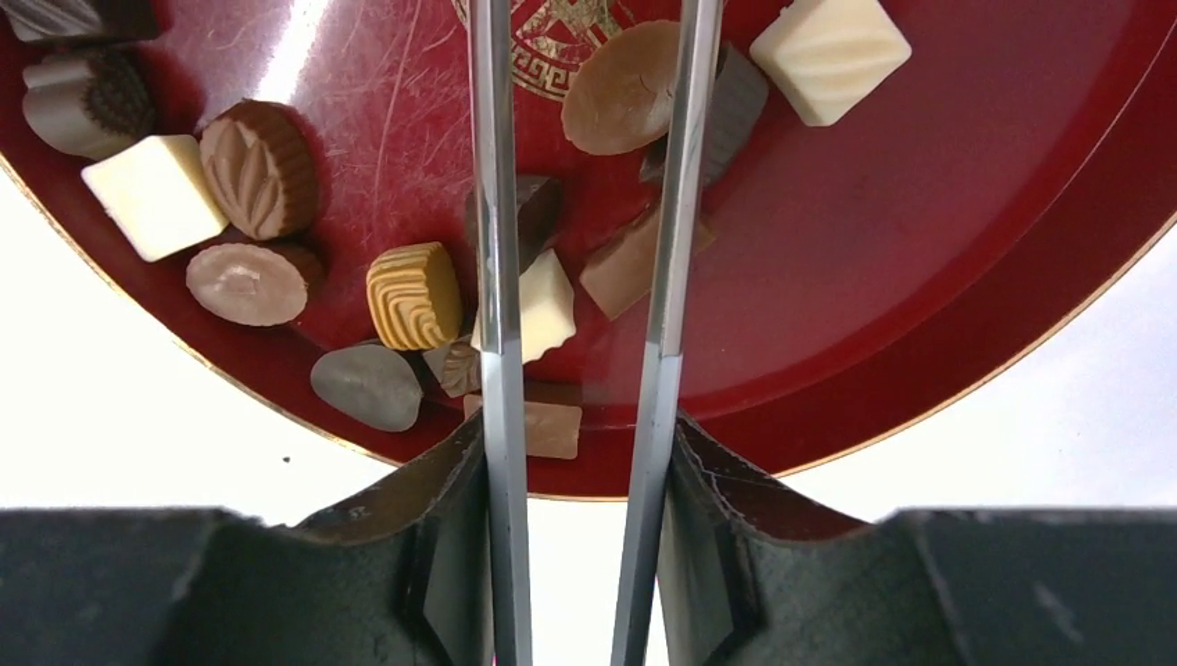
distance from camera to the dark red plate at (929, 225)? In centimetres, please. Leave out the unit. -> 16.9
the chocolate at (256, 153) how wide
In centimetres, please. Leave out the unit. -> 2.7
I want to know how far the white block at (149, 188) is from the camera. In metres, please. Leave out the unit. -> 0.155
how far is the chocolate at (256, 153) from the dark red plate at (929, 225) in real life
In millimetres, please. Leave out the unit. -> 183
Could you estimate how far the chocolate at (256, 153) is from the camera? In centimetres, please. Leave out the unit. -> 15.2
